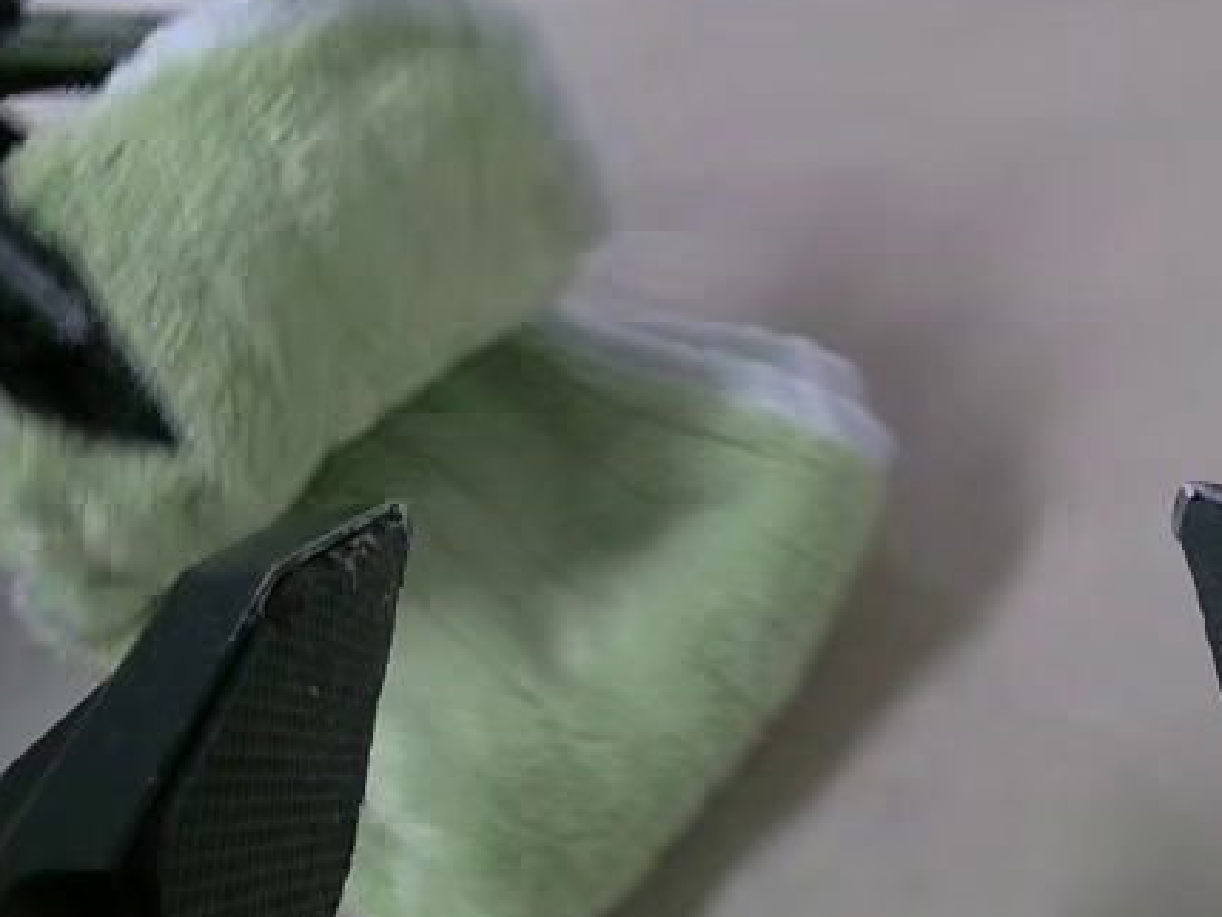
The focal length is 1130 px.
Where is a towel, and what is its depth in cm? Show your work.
Location: (326, 209)
Edge pixels: (72, 119), (729, 771)
Apparent size = sqrt((729 - 72)**2 + (771 - 119)**2) = 926 px
Physical size ~ 12.2 cm
Depth = focal length * physical size / apparent size = 1130 * 12.2 / 926 = 14.9 cm
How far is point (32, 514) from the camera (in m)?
0.14
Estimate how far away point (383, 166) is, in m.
0.14
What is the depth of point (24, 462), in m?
0.14
